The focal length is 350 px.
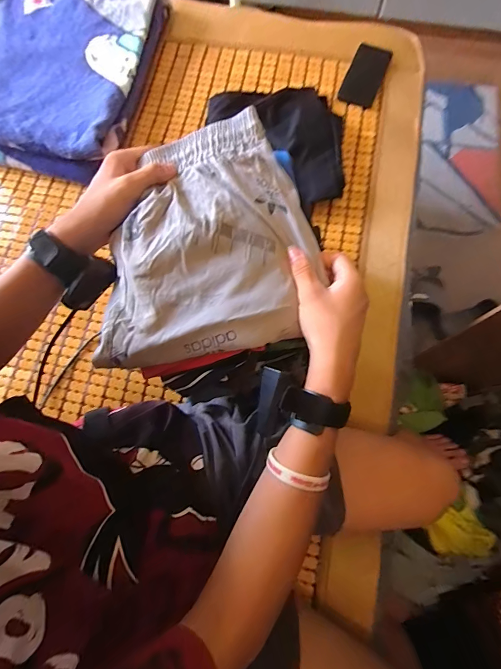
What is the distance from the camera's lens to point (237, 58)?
79.3cm

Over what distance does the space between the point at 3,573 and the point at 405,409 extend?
3.260ft

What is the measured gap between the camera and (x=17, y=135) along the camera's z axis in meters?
0.687

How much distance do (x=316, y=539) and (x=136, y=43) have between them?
1.011m

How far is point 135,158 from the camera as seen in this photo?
0.426m

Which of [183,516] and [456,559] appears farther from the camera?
[456,559]

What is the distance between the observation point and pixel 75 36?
0.768 meters

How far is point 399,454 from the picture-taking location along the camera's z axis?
0.498 metres

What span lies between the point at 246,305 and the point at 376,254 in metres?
0.411

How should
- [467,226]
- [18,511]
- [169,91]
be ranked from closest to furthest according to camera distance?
[18,511]
[169,91]
[467,226]

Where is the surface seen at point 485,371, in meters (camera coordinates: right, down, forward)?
(0.637, 0.101, 0.962)

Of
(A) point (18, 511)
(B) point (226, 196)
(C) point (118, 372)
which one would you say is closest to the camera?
(A) point (18, 511)

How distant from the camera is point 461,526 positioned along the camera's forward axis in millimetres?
851

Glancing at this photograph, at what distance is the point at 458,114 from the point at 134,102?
1375mm

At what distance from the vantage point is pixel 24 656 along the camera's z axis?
9.76 inches

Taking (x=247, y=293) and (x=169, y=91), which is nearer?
(x=247, y=293)

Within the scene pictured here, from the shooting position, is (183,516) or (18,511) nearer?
(18,511)

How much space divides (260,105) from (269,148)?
419 mm

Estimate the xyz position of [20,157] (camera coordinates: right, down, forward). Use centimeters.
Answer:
(-46.3, -35.7, 71.4)

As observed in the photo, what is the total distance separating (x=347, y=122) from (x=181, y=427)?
0.686 metres

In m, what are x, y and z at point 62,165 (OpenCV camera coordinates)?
(-0.372, -0.336, 0.703)

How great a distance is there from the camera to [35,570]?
27.3cm

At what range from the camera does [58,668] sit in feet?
0.852
